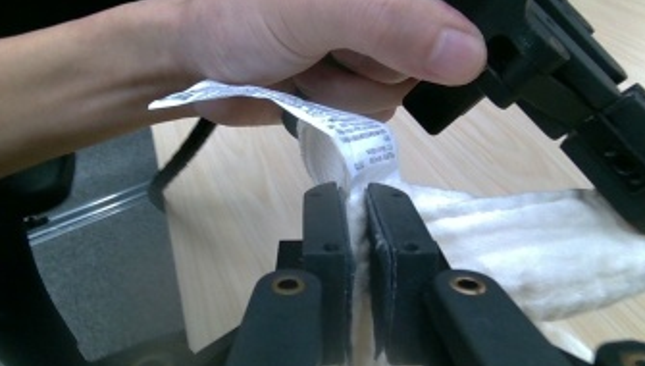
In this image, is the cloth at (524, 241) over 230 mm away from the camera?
No.
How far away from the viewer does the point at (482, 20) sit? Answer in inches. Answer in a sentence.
The estimated depth of the point at (482, 20) from the camera is 4.4 in.
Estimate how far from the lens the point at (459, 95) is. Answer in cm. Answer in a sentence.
From where the picture was taken, the point at (459, 95) is about 13.9 cm away.
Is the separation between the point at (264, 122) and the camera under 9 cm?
No.
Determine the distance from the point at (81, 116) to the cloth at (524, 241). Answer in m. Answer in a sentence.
The point at (81, 116) and the cloth at (524, 241) sit about 0.188 m from each other.
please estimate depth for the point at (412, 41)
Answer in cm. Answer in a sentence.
From the viewpoint of this photo, the point at (412, 41) is 11.2 cm away.
